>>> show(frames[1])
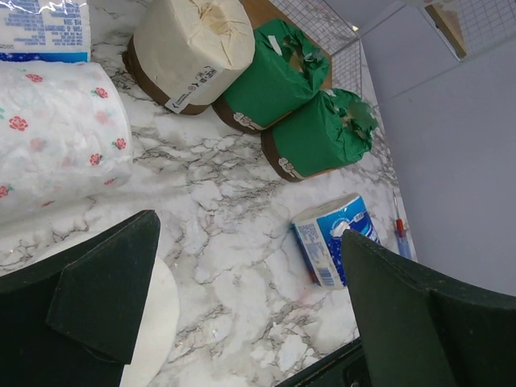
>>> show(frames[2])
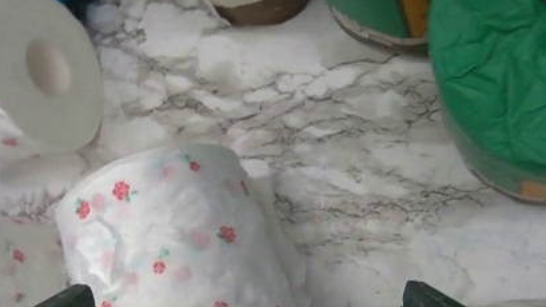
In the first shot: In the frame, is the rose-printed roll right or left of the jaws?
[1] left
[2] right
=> [1]
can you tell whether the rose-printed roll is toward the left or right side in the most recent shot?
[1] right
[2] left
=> [2]
